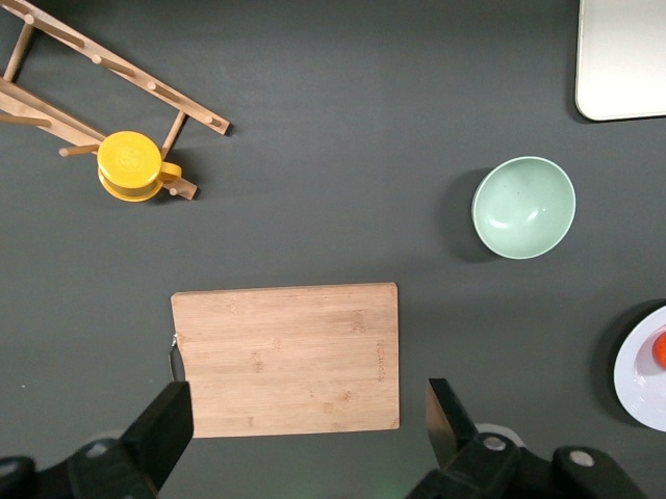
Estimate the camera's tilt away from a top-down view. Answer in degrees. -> 11
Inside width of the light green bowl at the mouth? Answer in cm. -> 12.3
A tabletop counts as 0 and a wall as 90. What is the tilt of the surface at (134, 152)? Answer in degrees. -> 30
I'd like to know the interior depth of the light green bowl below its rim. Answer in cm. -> 3.9
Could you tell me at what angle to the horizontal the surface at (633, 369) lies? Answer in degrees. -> 21
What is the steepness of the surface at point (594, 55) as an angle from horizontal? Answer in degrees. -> 1
